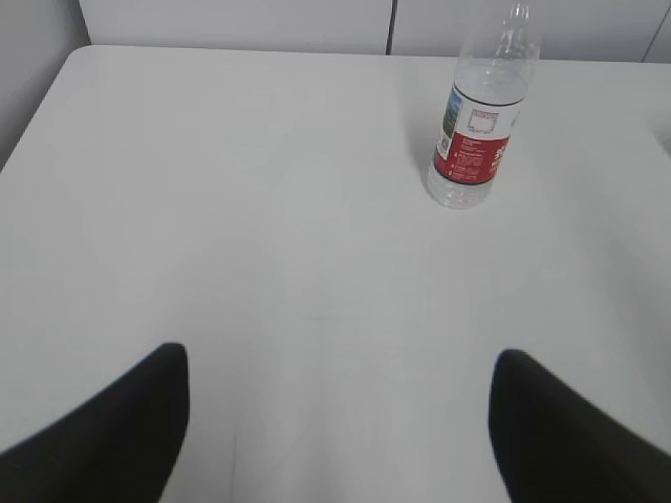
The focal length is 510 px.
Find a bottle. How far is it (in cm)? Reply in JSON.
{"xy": [499, 55], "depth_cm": 39.2}
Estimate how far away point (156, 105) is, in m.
0.584
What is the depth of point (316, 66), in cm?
66.8
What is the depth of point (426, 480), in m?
0.321
